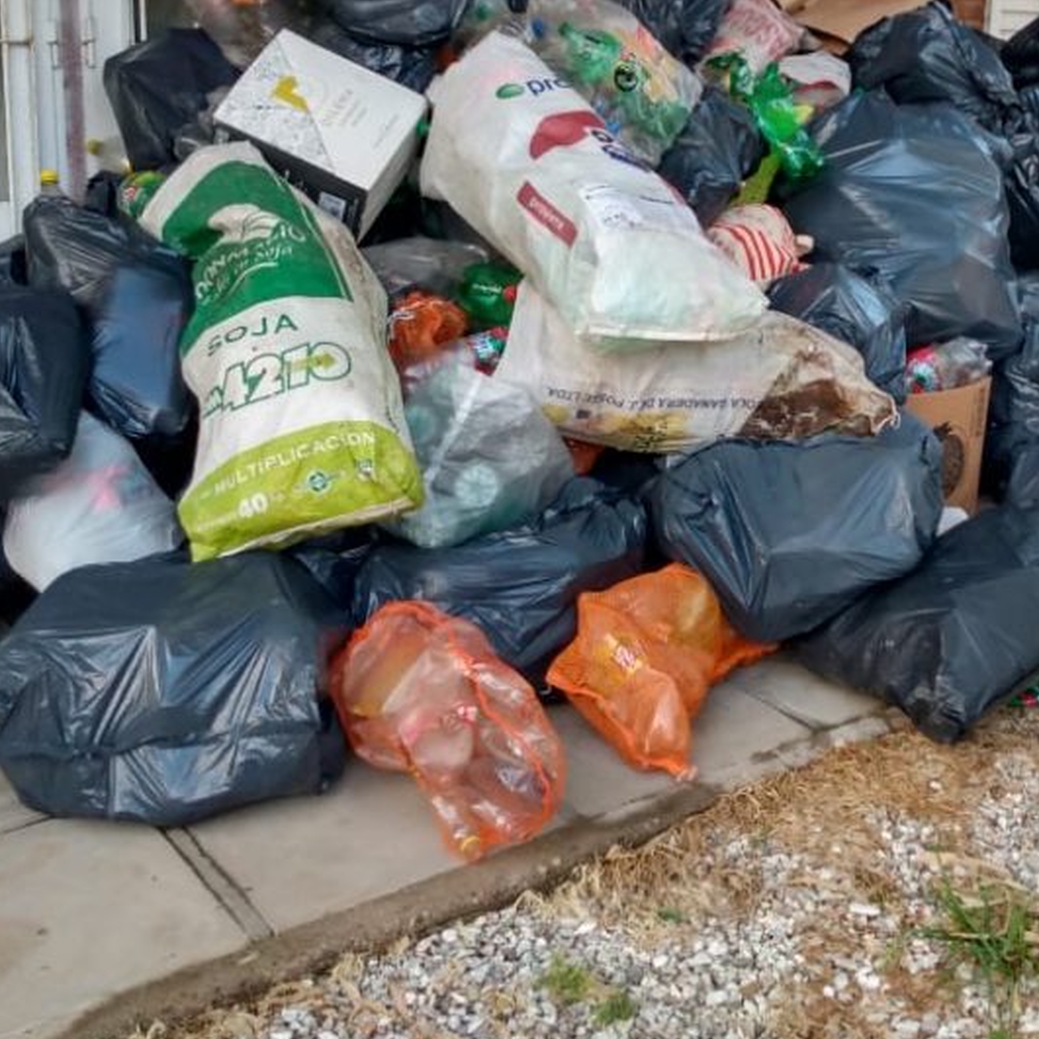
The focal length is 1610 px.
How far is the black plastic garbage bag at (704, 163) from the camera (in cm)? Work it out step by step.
Edges: (744, 107), (683, 199)
Actual span ≈ 28.5 cm
Span in pixels = sqrt((744 - 683)^2 + (199 - 107)^2) = 110 px
Distance from the camera = focal length * actual span / span in pixels = 1610 * 28.5 / 110 = 417.1 cm
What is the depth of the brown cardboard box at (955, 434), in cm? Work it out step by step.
Edges: (983, 377), (967, 513)
Actual span ≈ 35.4 cm
Span in pixels = sqrt((983 - 967)^2 + (513 - 377)^2) = 137 px
Distance from the camera = focal length * actual span / span in pixels = 1610 * 35.4 / 137 = 416.0 cm
